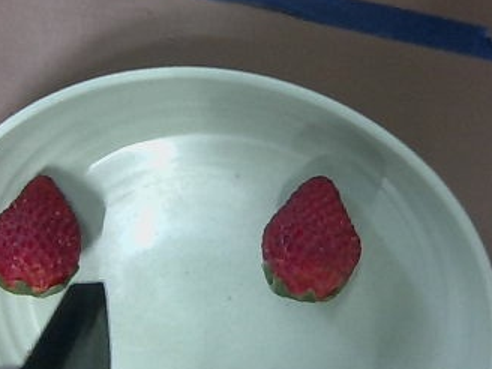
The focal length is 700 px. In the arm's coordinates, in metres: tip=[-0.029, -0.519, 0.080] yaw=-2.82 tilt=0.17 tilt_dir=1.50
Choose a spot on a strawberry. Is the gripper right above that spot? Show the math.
Strawberry: pixel (33, 240)
Spot straight below the gripper: (321, 170)
Offset right in the picture ≈ -0.090 m
Offset up in the picture ≈ -0.018 m
Picture right, in the arm's axes = (cos(yaw), sin(yaw)) = (cos(-2.82), sin(-2.82)) = (-0.949, -0.316)
Picture up, in the arm's axes = (-sin(yaw), cos(yaw)) = (0.316, -0.949)
Move = offset right · picture right + offset up · picture up = -0.090 · (-0.949, -0.316) + (-0.018) · (0.316, -0.949) = (0.080, 0.046) m
New position = tip + move = (-0.029, -0.519) + (0.080, 0.046) = (0.051, -0.473) m
Length of the move = √(0.080² + 0.046²) = 0.092 m
Lined up (within 0.02 m)? 0.092 ≥ 0.02, so no
